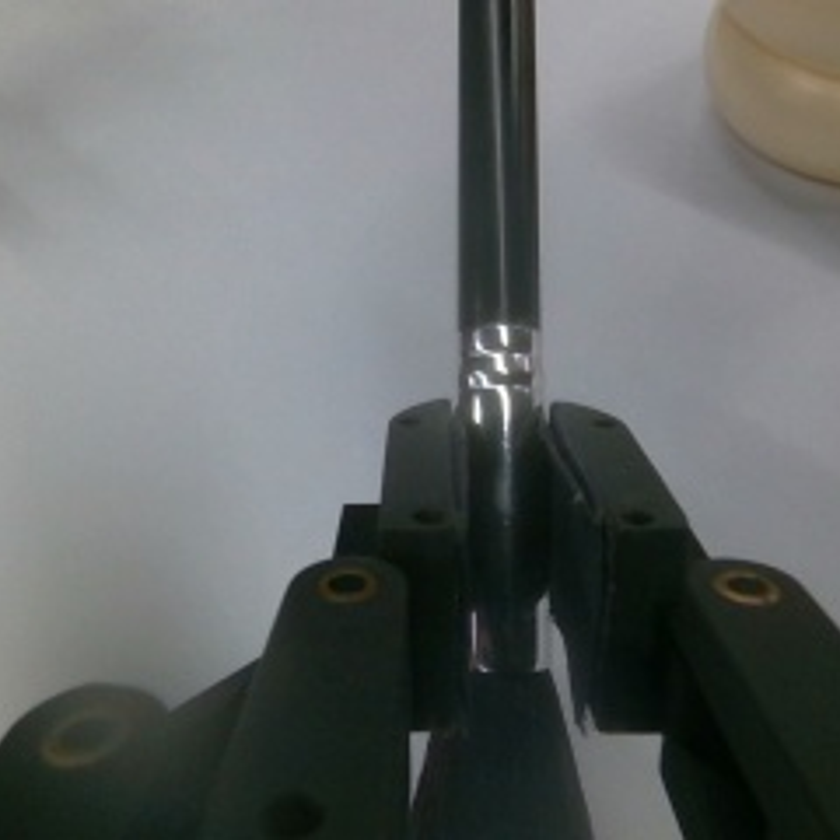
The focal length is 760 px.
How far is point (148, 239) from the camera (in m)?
0.272
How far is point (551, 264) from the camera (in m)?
0.220
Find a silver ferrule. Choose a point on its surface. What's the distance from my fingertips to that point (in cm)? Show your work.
Where the fingertips would meet: pixel (493, 462), depth ≈ 11.2 cm
Silver ferrule: pixel (502, 446), depth ≈ 9.2 cm
Ahead = object depth − fingertip depth = 9.2 − 11.2 = -2.0 cm
Right of the fingertips ≈ 0.0 cm
Down from the fingertips ≈ -0.3 cm
Distance = √(ahead² + right² + down²) = √((-2.0)² + 0.0² + (-0.3)²) = 2.0 cm
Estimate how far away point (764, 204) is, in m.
0.212
